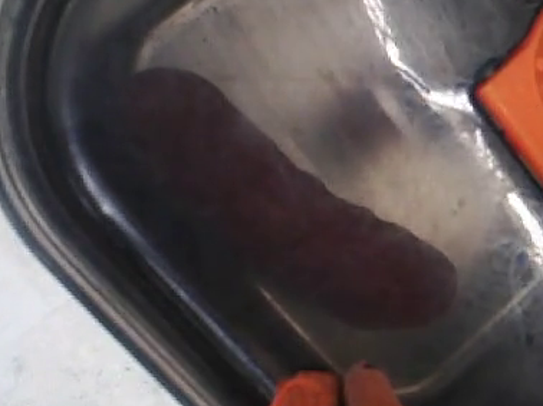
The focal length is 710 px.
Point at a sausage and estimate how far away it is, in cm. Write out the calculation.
Position in the image: (267, 203)
Edges: (241, 258), (304, 173)
Size in the image = √((304 - 241)² + (258 - 173)²) = 106 px
Actual size ≈ 2.7 cm
Depth = focal length · actual size / size in the image = 710 · 2.7 / 106 = 18.1 cm
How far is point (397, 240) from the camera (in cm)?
18.7
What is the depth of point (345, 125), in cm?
18.0
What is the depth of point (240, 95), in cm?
17.4
